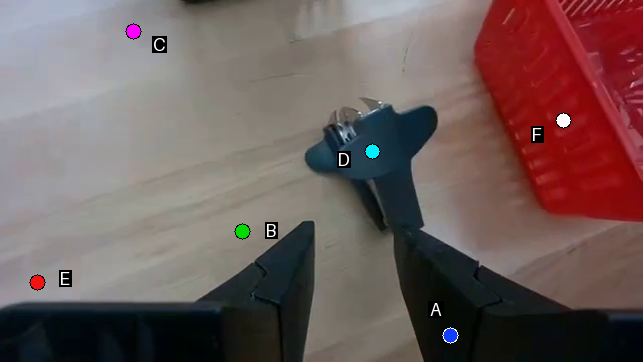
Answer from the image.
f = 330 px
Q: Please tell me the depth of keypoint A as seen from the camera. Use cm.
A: 6.7 centimeters.
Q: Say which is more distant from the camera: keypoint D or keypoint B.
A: Keypoint B.
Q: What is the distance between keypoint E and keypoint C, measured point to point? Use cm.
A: 11.5 centimeters.
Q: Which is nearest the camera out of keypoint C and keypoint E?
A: Keypoint E.
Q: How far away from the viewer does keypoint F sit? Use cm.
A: 11.4 centimeters.
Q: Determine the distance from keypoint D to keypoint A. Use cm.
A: 5.7 centimeters.
